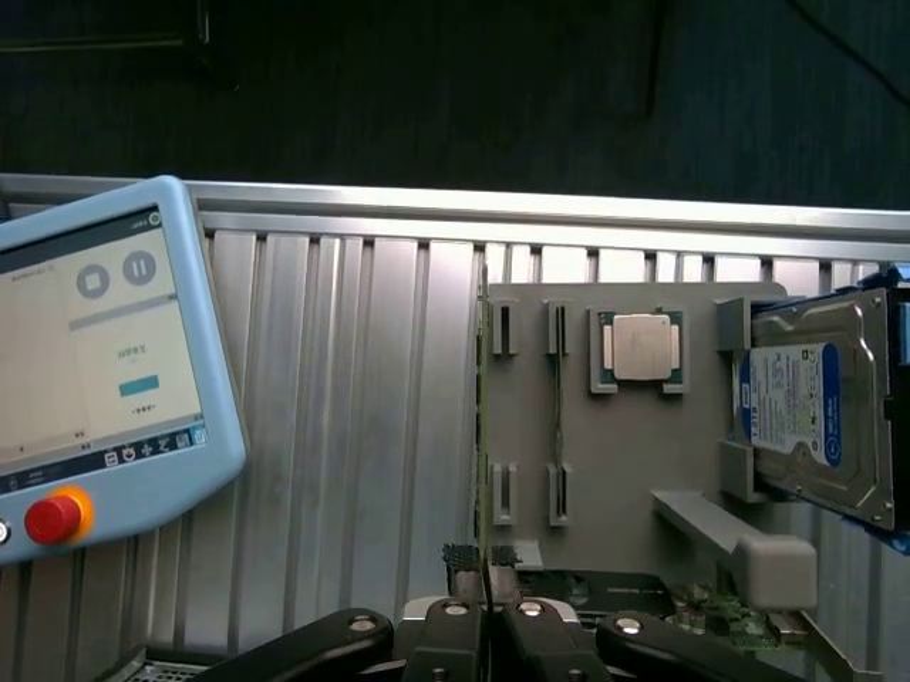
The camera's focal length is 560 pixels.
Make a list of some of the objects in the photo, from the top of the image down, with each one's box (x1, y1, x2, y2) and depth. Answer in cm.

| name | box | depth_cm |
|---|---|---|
| blue drive bracket | [0, 176, 247, 564] | 36.2 |
| blue drive bracket | [718, 264, 910, 556] | 35.8 |
| green circuit board | [668, 584, 781, 651] | 31.7 |

